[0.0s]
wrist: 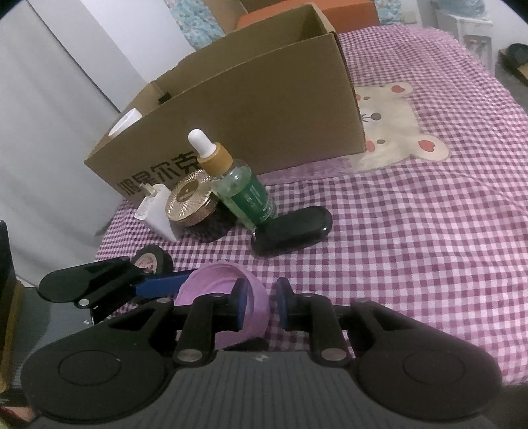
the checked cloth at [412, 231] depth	146 millimetres
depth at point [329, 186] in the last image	200 millimetres
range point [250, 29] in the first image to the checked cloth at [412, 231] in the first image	341 millimetres
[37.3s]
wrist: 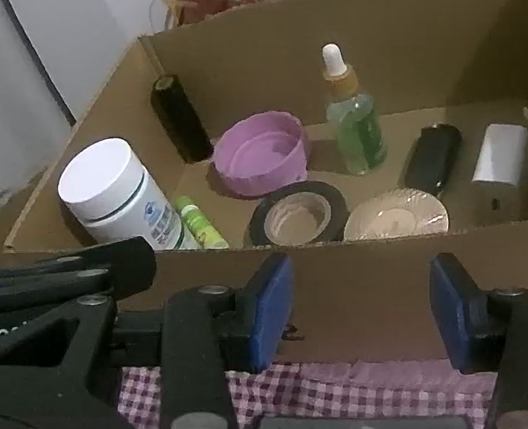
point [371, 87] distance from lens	405 millimetres
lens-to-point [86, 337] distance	83 millimetres
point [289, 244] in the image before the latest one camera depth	177 millimetres
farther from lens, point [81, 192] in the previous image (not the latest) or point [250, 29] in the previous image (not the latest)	Point [81, 192] in the previous image (not the latest)
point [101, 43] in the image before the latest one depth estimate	683 millimetres
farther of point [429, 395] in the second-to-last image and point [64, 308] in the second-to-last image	Point [64, 308] in the second-to-last image
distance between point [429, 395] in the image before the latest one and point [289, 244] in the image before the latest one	146 millimetres
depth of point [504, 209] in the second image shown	300 millimetres
